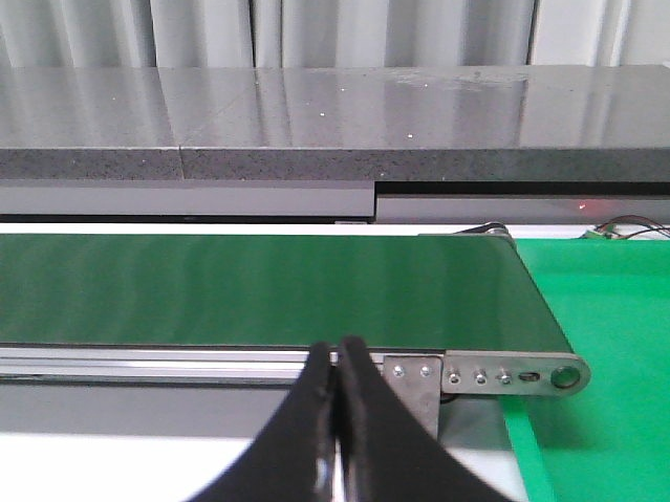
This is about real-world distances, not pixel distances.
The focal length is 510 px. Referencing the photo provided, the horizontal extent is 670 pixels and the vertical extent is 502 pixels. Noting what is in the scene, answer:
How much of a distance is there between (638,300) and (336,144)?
13.23 inches

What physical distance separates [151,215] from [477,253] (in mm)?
405

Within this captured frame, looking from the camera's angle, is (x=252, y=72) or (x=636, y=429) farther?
(x=252, y=72)

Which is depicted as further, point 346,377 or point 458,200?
point 458,200

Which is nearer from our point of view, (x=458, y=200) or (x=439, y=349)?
(x=439, y=349)

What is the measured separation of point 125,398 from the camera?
0.371 metres

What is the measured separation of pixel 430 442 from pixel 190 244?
14.68 inches

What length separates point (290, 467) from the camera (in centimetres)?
6.9

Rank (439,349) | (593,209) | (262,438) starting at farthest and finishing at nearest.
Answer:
(593,209)
(439,349)
(262,438)

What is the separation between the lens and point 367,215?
625 millimetres

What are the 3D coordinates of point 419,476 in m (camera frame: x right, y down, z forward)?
(0.011, 0.028, 0.066)

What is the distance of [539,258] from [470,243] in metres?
0.120

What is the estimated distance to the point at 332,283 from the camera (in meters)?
0.368

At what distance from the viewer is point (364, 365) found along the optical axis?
0.327 feet

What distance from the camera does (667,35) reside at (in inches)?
41.70

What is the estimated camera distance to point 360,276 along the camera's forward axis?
0.376 m

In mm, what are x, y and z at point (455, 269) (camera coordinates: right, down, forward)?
(89, 14, 382)

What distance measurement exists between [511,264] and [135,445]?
0.288 m

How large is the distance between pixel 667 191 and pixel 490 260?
34.3cm

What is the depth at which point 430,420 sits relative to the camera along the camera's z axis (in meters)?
0.320

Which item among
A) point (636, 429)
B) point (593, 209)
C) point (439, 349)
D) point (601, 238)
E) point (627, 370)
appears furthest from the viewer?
point (593, 209)

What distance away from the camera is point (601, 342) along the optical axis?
410mm

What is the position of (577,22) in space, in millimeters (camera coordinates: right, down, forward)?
(498, -471, 1064)
